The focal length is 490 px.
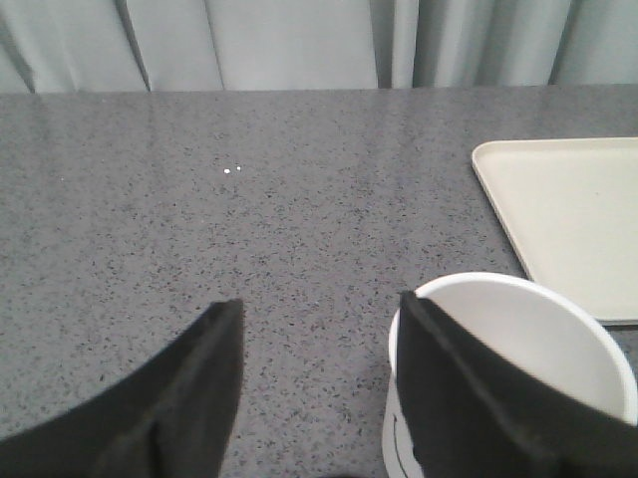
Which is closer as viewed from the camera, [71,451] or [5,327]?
[71,451]

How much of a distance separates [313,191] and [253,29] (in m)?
0.24

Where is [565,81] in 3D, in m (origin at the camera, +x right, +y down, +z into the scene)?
(0.320, -0.177, 0.642)

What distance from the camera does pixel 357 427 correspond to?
26.0 cm

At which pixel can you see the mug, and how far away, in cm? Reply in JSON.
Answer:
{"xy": [543, 344], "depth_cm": 22.8}

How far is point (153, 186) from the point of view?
0.43m

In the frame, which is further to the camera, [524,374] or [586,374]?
[586,374]

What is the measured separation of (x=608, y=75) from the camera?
0.62 metres

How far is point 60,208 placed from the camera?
1.338 ft

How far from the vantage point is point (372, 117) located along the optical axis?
53.8 cm

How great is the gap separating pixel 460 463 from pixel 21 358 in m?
0.29

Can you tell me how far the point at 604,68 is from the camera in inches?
24.25

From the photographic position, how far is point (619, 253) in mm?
363

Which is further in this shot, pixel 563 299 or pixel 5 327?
pixel 5 327

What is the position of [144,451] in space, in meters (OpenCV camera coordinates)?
(-0.024, 0.032, 0.066)

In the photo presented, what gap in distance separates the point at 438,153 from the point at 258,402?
0.30m

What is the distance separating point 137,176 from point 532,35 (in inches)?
18.53

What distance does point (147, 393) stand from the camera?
0.248ft

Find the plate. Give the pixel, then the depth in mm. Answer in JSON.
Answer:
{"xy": [499, 200], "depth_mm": 414}
